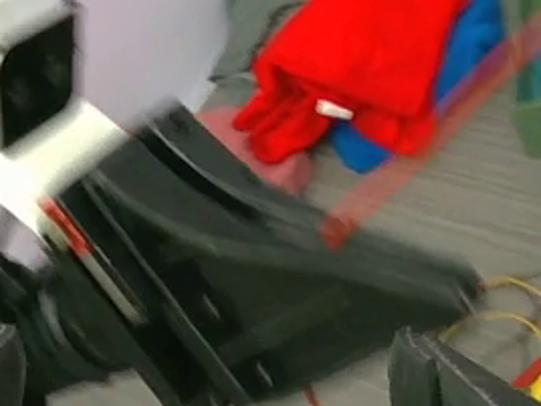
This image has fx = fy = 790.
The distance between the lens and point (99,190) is 24.4 centimeters.
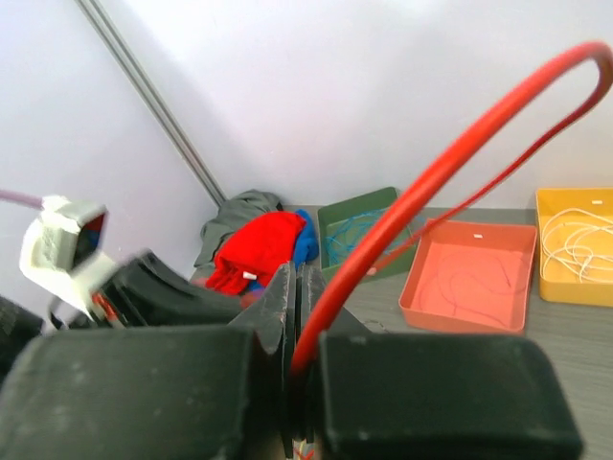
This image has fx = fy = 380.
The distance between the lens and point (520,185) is 69.0 centimeters.
